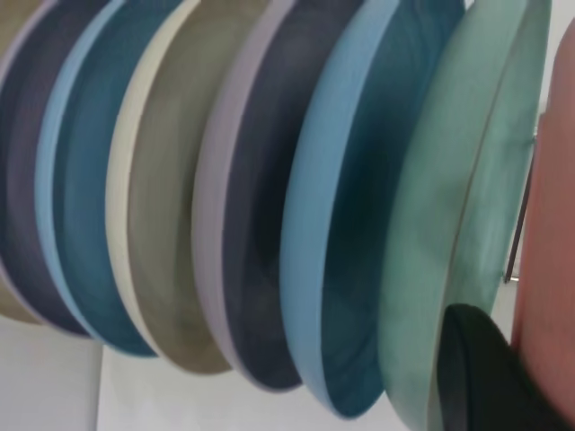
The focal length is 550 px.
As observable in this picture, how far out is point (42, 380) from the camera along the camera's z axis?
593 millimetres

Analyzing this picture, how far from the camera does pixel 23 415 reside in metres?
0.581

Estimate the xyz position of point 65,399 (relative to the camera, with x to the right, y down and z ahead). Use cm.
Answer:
(-24.7, 19.2, 60.1)

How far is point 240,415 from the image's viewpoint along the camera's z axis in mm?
446

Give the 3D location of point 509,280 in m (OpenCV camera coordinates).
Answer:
(0.132, 0.036, 0.339)

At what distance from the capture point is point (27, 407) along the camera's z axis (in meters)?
0.584

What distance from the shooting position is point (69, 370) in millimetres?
602

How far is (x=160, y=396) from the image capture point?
52.7 centimetres

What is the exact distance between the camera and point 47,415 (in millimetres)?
593

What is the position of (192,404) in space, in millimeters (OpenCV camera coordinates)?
(-90, 163, 495)

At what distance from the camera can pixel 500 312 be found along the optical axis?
34.3cm

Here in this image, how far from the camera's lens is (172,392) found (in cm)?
51.7
